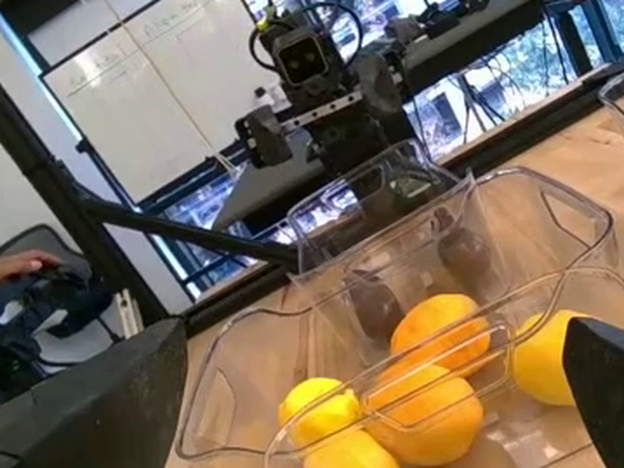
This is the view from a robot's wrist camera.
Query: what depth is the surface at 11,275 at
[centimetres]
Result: about 90.8 cm
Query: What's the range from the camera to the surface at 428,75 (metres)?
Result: about 1.049 m
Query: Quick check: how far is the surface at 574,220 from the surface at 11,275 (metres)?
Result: about 0.858 m
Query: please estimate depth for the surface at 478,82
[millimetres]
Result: about 2991 mm
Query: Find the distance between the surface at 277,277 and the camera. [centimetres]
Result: about 80.4 cm
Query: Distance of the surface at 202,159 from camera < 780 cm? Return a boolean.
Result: true
